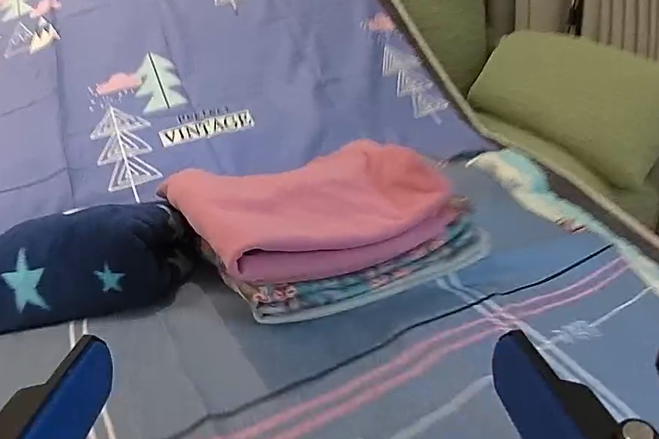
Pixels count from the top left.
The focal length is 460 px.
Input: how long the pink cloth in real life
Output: 0.208 m.
